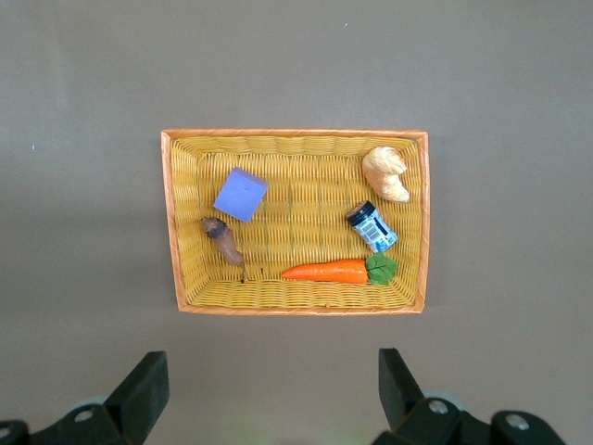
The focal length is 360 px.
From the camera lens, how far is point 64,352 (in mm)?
646

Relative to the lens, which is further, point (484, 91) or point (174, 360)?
point (174, 360)

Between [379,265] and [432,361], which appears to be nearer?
[379,265]

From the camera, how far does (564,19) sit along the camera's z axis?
0.556 meters

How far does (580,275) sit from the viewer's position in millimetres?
623

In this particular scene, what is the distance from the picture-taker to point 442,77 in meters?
0.571

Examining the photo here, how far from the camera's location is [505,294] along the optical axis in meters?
0.629

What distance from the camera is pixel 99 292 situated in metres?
0.629

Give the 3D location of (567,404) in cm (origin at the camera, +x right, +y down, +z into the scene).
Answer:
(50.1, 33.7, 66.4)

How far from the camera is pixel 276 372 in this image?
0.653 meters

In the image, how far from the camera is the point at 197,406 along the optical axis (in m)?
0.664

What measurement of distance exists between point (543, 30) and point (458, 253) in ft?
1.236

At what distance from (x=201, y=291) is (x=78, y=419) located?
0.507 m

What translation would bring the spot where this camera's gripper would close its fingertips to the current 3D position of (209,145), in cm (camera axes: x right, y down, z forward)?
(-12.4, -18.0, 38.2)

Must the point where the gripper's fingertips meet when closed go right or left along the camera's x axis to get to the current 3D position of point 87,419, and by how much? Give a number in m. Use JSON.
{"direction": "left", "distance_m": 0.049}

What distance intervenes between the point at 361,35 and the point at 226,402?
67.8cm

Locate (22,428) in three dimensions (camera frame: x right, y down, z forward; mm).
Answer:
(-75, 56, 98)

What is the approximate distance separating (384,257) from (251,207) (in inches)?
8.90

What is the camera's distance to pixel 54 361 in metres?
0.647

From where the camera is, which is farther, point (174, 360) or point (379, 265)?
point (174, 360)

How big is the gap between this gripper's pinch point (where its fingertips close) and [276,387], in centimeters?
55.0

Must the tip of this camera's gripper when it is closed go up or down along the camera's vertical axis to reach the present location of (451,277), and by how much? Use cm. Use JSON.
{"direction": "down", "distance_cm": 3.4}

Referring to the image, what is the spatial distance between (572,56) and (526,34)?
0.266 feet

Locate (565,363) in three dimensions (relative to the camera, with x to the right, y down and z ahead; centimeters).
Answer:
(48.9, 25.6, 65.0)

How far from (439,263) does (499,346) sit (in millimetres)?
196
